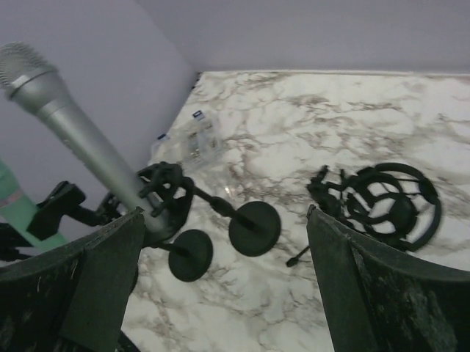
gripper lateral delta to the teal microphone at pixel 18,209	left by 24.9 cm
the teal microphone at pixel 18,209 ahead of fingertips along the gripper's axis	10.8 cm
